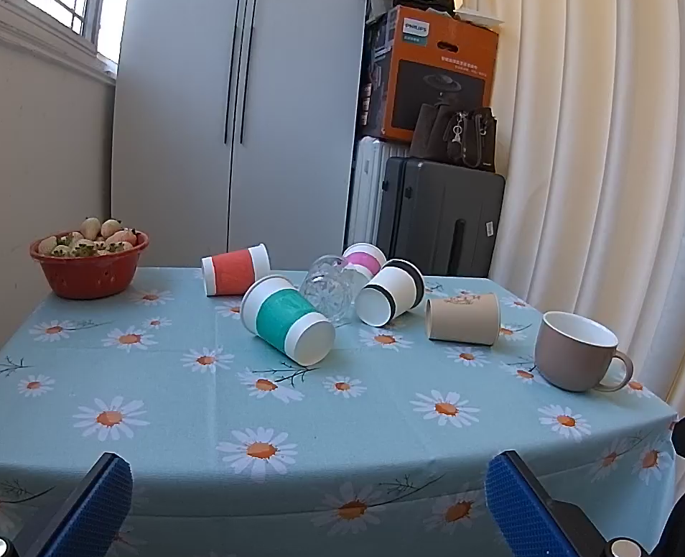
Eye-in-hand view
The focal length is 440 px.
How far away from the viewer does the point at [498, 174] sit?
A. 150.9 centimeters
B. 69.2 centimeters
A

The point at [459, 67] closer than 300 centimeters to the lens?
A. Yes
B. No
A

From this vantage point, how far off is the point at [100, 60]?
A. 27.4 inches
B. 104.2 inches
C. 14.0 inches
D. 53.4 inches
D

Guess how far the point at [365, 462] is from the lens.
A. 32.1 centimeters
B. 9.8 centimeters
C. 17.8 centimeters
A

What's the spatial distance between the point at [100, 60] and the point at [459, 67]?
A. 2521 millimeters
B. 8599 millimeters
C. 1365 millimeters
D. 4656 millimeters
C

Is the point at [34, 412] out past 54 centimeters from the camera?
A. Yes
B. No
B

